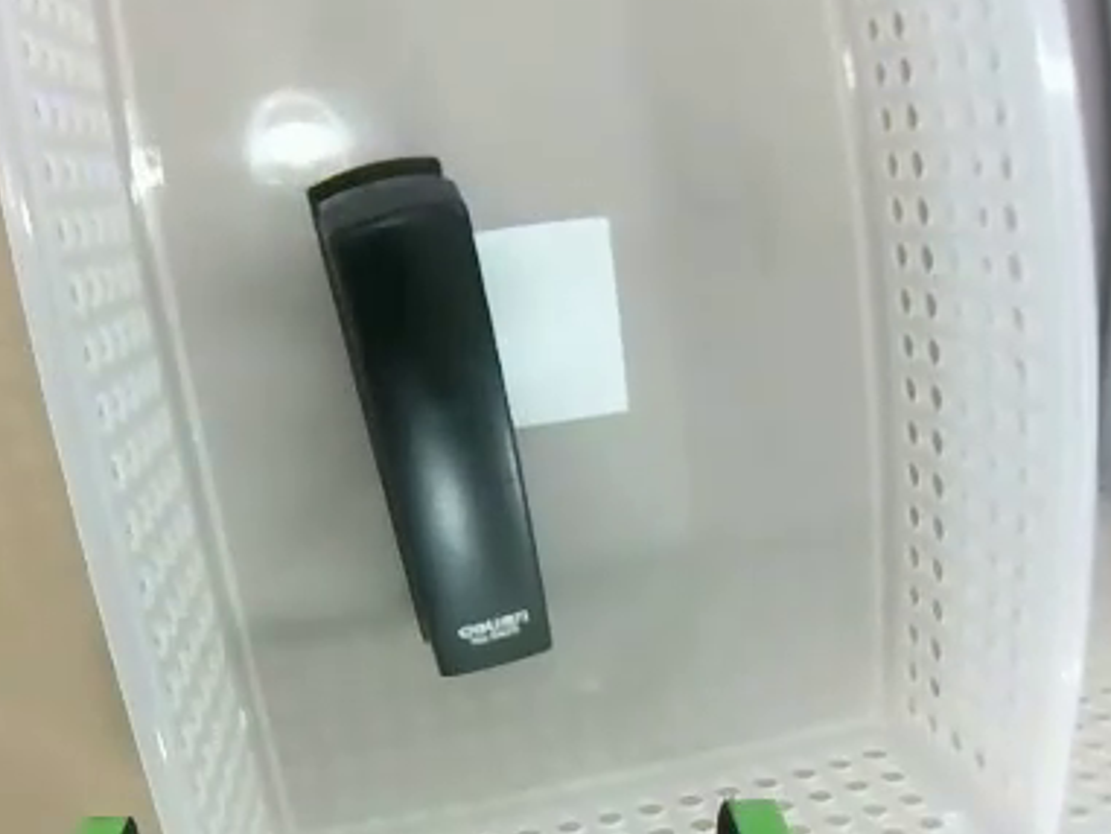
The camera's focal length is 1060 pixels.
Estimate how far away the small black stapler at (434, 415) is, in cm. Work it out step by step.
True span: about 2.9 cm
Endpoints: (369, 432), (505, 397)
Span in the image = sqrt((505 - 369)^2 + (432 - 397)^2) = 140 px
Depth = focal length * true span / span in the image = 1060 * 2.9 / 140 = 22.0 cm
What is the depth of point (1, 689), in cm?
27.9
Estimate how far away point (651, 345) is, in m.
0.265
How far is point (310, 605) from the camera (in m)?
0.278
